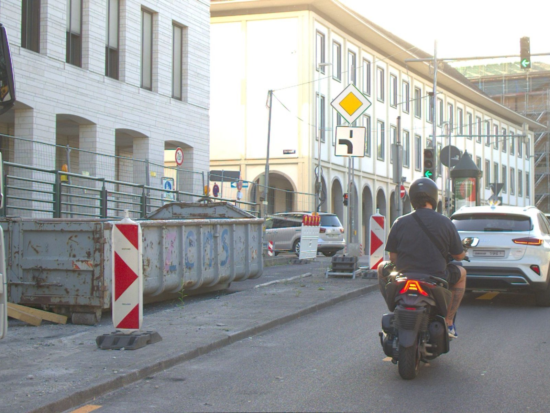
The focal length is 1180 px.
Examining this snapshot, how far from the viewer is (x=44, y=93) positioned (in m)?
30.3

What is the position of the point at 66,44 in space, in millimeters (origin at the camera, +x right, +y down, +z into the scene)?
(-5586, -4323, 31549)

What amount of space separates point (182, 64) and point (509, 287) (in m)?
23.9

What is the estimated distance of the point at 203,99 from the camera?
4061 cm

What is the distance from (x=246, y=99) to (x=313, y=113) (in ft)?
11.1

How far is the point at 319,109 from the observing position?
174 feet

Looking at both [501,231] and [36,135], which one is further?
[36,135]

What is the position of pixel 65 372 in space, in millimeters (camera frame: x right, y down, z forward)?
(-1724, 1358, 9672)

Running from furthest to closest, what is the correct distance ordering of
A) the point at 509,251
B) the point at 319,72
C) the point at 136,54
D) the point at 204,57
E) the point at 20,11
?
the point at 319,72 → the point at 204,57 → the point at 136,54 → the point at 20,11 → the point at 509,251

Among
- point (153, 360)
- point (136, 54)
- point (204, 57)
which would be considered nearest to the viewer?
point (153, 360)

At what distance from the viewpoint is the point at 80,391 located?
8.66 m

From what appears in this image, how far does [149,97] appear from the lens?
120ft

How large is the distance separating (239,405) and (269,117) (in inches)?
1796

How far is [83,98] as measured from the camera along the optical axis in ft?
106

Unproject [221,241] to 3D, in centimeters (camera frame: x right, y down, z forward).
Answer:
(-83, 54, 1839)

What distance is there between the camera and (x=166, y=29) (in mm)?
38060

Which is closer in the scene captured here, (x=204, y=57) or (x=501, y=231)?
(x=501, y=231)

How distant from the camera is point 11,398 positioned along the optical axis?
8.39 meters

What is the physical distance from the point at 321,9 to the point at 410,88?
1594 centimetres

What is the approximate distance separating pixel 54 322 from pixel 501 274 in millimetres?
6248

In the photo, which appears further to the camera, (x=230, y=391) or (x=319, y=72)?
(x=319, y=72)

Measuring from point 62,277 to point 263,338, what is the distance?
321cm

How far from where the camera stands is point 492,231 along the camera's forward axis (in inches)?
662
